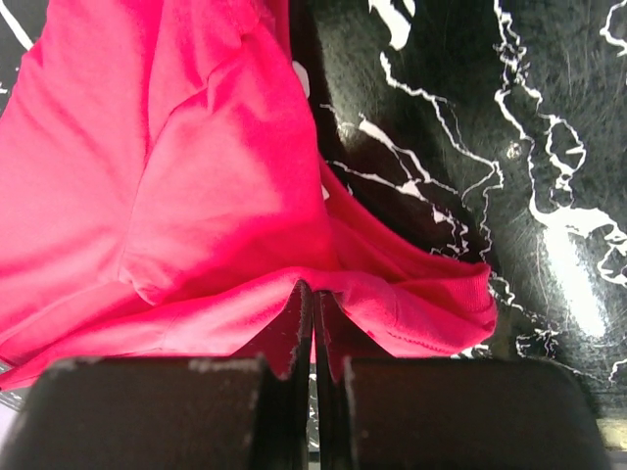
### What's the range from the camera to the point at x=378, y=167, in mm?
169 millimetres

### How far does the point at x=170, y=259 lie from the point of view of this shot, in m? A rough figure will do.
0.23 metres

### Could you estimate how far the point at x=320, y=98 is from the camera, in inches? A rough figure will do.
6 inches

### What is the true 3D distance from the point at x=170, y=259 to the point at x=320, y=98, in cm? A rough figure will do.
13 centimetres

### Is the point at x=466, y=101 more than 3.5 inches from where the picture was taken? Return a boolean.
True

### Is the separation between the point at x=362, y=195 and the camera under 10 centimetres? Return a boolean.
False

